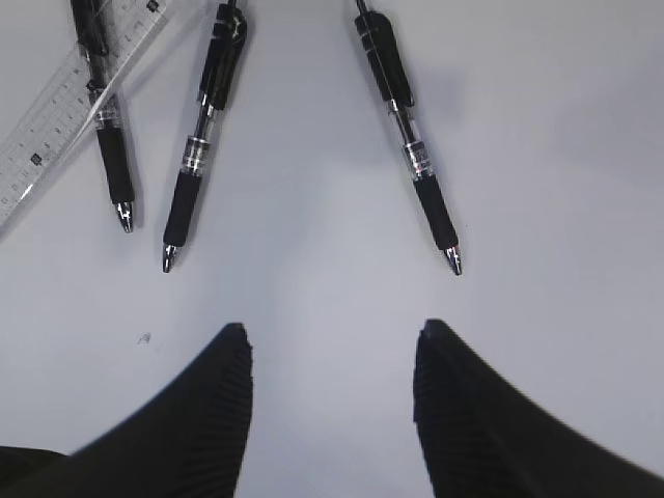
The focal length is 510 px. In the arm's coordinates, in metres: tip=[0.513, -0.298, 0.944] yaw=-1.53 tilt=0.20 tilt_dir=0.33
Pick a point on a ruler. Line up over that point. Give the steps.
Ruler: pixel (63, 111)
Going straight down, the gripper lands at: (340, 210)
Offset right in the picture ≈ -0.139 m
Offset up in the picture ≈ 0.051 m
Picture right, in the arm's axes = (cos(yaw), sin(yaw)) = (cos(-1.53), sin(-1.53)) = (0.041, -0.999)
Picture up, in the arm's axes = (-sin(yaw), cos(yaw)) = (0.999, 0.041)
Move = offset right * picture right + offset up * picture up = -0.139 * (0.041, -0.999) + 0.051 * (0.999, 0.041) = (0.045, 0.141) m
New position = tip + move = (0.513, -0.298) + (0.045, 0.141) = (0.558, -0.157) m
Length of the move = sqrt(0.045^2 + 0.141^2) = 0.148 m
Lined up before moving (within 0.02 m)? 0.148 >= 0.02, so no
